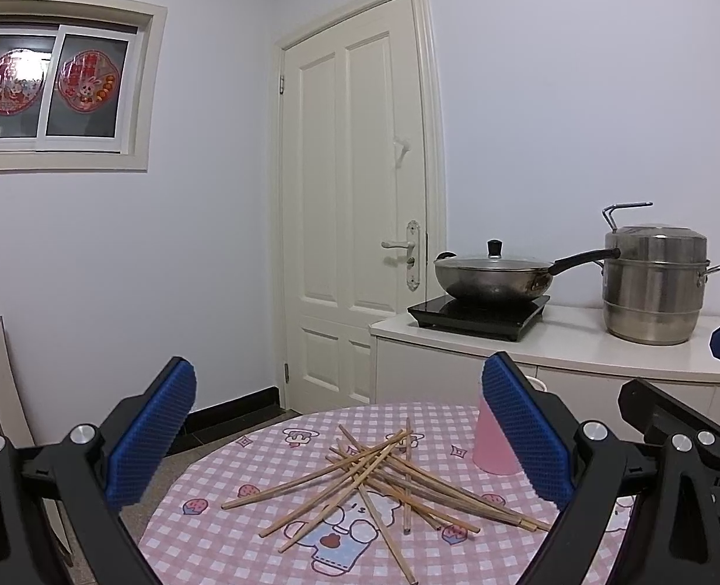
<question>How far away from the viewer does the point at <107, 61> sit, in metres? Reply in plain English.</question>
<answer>The distance from the camera to the point at <107, 61> is 1.096 m.</answer>
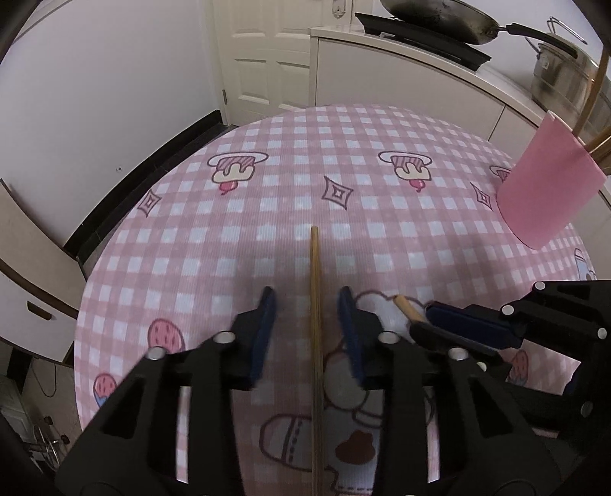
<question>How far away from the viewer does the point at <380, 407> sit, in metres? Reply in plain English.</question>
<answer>The distance from the camera to the point at <380, 407> is 0.092 m.</answer>
